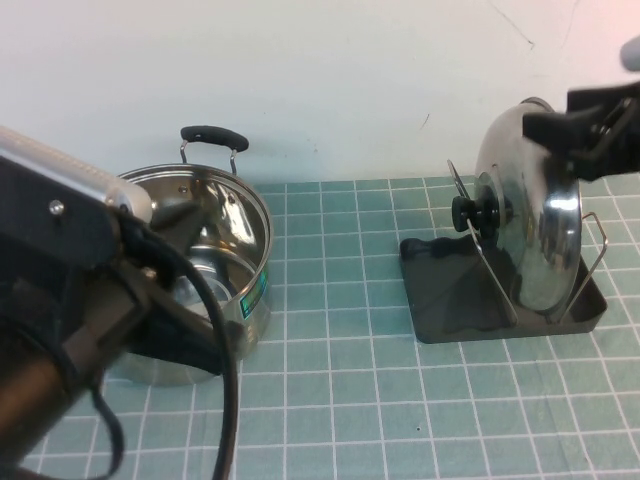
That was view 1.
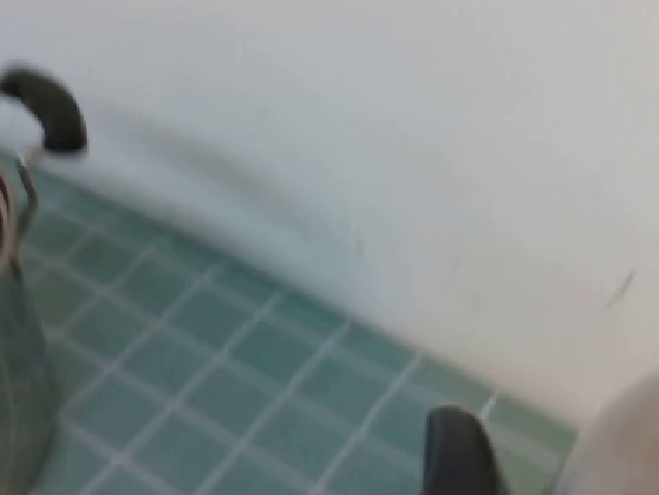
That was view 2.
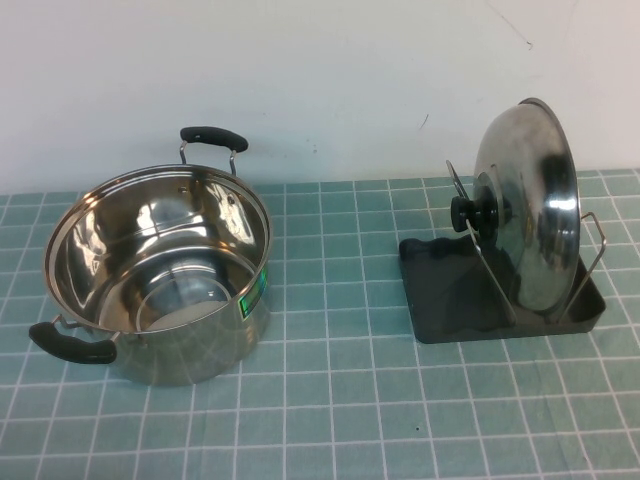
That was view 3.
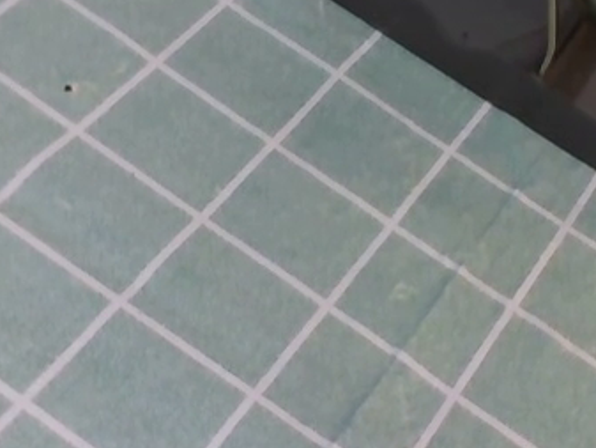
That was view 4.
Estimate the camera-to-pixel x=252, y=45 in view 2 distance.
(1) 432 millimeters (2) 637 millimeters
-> 1
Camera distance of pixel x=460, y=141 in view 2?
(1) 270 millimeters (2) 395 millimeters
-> 2
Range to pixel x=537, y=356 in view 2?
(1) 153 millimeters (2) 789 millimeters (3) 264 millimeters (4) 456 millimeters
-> 4
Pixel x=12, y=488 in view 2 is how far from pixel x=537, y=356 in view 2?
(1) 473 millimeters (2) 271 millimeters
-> 2
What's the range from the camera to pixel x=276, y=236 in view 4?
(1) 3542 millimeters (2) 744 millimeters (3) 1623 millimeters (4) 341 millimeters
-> 4
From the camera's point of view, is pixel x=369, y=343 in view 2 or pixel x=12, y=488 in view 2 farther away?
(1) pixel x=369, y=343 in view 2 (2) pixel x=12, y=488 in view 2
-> 1
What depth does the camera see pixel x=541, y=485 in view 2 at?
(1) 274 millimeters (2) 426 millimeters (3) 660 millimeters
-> 2
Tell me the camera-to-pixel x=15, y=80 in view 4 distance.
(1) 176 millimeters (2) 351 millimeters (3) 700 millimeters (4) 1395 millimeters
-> 2
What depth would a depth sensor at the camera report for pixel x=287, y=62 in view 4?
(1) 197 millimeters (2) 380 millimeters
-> 2
